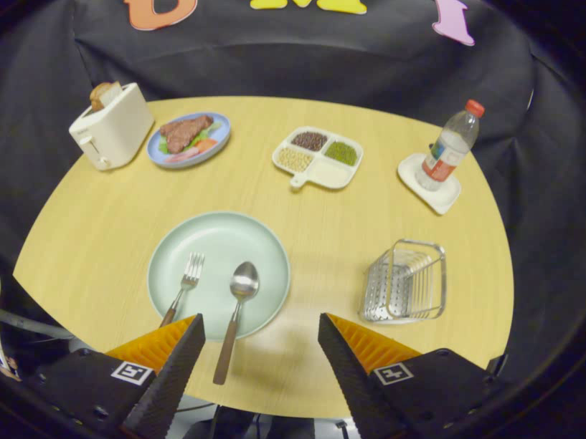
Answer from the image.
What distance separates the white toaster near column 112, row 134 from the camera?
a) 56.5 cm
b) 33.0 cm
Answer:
b
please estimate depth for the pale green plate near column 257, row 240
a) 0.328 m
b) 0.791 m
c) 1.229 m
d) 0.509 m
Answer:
a
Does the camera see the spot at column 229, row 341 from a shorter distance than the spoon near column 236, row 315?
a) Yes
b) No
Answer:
a
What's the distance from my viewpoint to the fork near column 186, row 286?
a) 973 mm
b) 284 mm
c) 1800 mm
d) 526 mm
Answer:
b
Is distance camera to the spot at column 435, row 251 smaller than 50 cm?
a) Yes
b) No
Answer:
a
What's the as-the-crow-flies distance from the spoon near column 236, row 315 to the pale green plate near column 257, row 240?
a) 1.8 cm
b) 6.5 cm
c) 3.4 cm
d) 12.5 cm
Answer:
d
